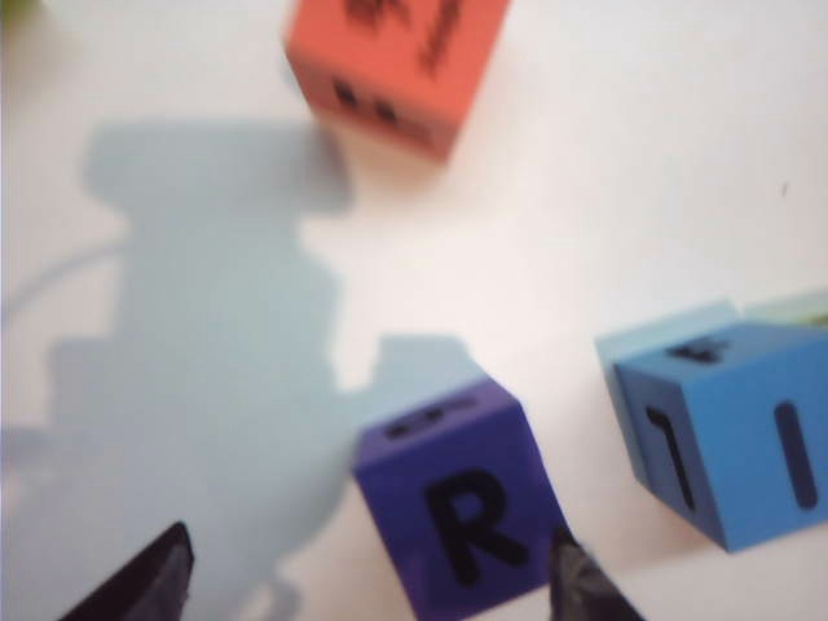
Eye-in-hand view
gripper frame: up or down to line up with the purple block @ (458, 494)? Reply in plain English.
For pointing at the purple block @ (458, 494), the required vertical shift in the gripper frame is down.
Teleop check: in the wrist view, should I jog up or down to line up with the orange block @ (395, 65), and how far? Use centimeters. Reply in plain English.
Offset is 6.1 cm up.
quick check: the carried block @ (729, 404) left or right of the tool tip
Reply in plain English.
Looks like right.
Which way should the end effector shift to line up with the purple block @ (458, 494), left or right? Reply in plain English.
Right, judging by the image.
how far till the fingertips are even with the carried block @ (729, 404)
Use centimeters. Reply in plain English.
6.8 cm ahead.
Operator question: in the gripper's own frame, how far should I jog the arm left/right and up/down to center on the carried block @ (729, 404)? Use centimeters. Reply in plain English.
Move the gripper 9.4 cm right and 2.3 cm down.
